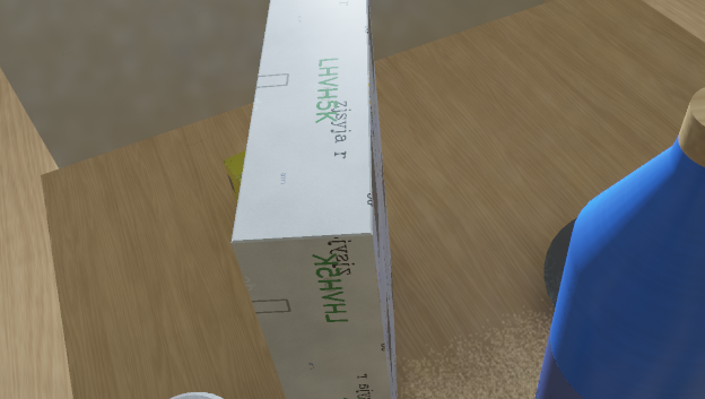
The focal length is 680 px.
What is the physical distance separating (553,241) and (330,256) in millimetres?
357

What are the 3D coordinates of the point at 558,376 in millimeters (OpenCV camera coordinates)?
(106, 92, 350)

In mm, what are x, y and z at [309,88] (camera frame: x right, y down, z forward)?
(-21, -52, 320)

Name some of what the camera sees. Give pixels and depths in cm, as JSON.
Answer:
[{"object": "bottle", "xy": [663, 300], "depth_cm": 26.5}, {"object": "box", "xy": [323, 230], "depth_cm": 25.8}]

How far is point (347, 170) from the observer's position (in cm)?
28.0

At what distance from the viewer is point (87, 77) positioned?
0.832m

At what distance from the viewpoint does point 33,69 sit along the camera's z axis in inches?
31.40

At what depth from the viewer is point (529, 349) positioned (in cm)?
52.7

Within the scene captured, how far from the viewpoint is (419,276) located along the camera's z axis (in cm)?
58.5

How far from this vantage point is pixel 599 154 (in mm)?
665

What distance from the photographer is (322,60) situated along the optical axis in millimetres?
334

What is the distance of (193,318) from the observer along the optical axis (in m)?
0.576
